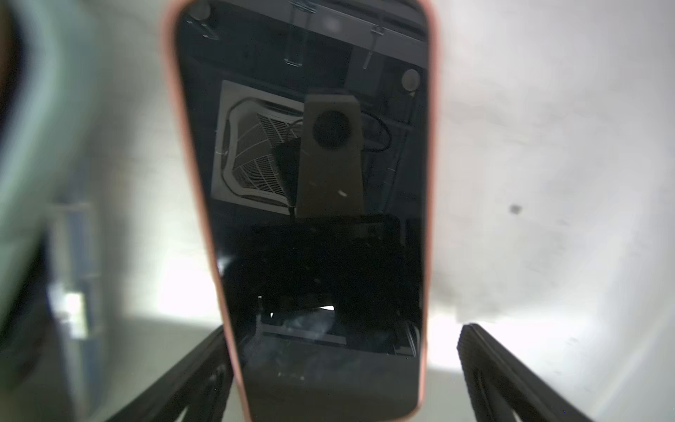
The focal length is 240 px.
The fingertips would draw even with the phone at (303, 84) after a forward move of 16mm.
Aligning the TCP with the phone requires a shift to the left.
